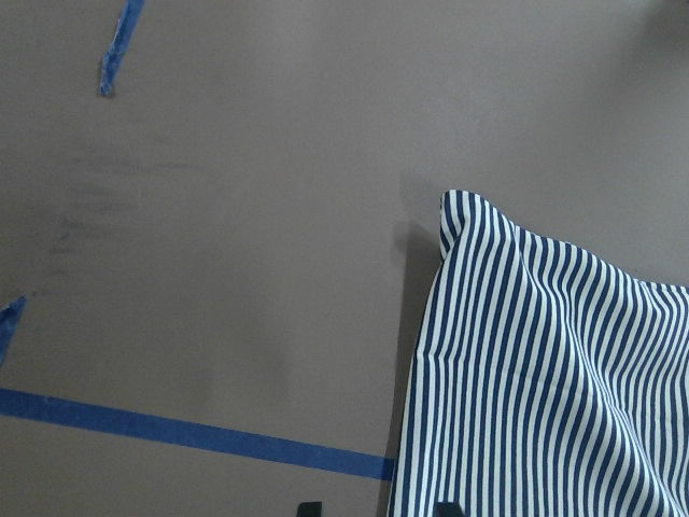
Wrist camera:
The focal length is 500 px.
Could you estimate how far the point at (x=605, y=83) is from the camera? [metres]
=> 0.344 metres from the camera.
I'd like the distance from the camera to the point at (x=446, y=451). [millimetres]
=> It's roughly 240 millimetres from the lens.
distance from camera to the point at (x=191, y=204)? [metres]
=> Maybe 0.243 metres.
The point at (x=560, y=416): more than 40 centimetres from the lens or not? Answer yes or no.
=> no
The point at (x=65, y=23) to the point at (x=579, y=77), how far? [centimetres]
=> It's about 31.3 centimetres.
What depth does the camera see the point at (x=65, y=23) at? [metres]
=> The point at (x=65, y=23) sits about 0.250 metres away.
